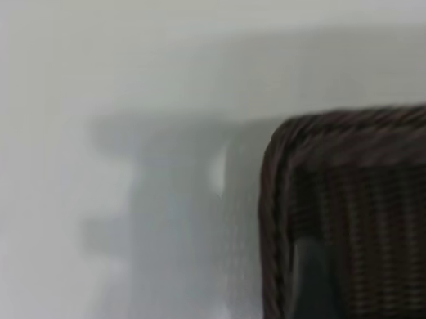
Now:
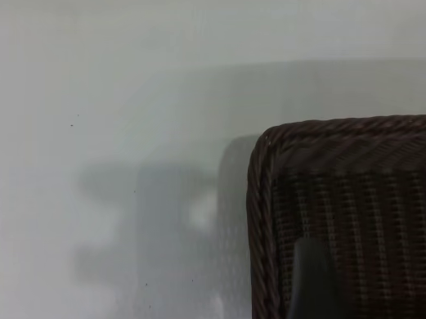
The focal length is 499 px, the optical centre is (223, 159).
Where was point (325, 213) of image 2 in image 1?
[348, 212]
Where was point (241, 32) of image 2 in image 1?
out of view
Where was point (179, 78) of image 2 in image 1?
[181, 52]
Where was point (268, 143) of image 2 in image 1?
[287, 137]
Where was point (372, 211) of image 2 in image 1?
[402, 209]
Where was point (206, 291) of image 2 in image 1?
[210, 298]
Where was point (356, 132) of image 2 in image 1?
[394, 124]
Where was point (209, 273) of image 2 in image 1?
[214, 277]
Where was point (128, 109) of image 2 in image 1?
[122, 88]
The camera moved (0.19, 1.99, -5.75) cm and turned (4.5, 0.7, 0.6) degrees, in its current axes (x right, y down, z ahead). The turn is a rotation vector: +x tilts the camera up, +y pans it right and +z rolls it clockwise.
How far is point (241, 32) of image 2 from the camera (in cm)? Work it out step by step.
Same point in image 1: out of view, so can't triangulate
Depth ≈ 44.1 cm
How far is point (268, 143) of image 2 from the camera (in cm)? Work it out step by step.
Same point in image 1: (287, 137)
Lens distortion: small
Corrected for the turn = (287, 137) rotated by (-4.5, -0.7, -0.6) degrees = (281, 176)
Disparity in y = 176 − 143 = 33 px
Pixels from centre = 176 − 159 = 17 px
Depth = (focal length × move down − pixels from centre × move ahead) / disparity = (499 × 1.99 − 17 × (-5.75)) / 33 = (993.01 − (-97.75)) / 33 = 1090.76 / 33 = 33.1 cm
